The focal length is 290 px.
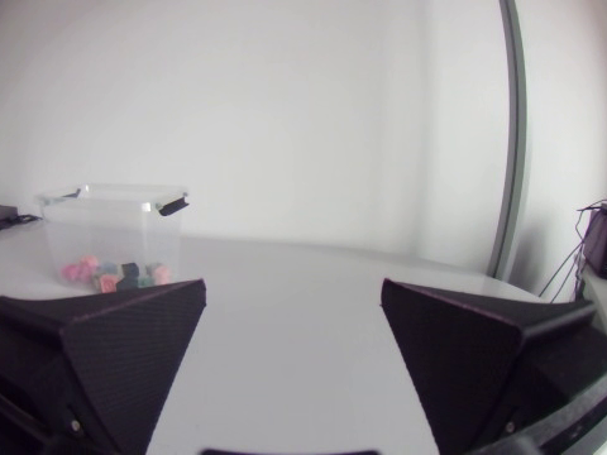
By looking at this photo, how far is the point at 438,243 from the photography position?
84.7 centimetres

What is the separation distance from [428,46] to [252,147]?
62.2cm

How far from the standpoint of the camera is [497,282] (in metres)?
0.59

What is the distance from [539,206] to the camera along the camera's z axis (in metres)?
0.84

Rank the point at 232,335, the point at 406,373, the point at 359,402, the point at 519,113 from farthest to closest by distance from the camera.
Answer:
1. the point at 519,113
2. the point at 232,335
3. the point at 406,373
4. the point at 359,402

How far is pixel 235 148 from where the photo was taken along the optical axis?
0.76 metres

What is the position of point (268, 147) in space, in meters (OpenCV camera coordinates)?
(-0.094, -0.218, 0.759)

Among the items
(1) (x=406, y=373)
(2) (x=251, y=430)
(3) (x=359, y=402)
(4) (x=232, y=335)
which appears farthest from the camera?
(4) (x=232, y=335)

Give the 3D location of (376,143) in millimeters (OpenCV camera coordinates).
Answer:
(205, -234, 765)

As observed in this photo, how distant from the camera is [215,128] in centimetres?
73.9

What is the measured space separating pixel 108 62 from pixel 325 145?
2.515 feet

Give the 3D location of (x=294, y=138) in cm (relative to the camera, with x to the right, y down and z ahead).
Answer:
(-2.5, -24.1, 75.5)

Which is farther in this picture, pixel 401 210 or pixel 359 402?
pixel 401 210

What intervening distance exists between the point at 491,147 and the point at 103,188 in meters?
1.10

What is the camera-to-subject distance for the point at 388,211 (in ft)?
2.68

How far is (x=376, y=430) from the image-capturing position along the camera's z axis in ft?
0.76

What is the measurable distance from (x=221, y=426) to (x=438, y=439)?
0.24m

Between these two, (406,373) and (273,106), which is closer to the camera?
(406,373)

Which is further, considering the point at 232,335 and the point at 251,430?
the point at 232,335

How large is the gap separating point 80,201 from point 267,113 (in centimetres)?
53.6

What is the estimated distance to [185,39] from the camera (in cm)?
66.2

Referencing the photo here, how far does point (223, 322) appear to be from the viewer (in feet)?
1.35

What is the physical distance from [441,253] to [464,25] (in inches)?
30.52
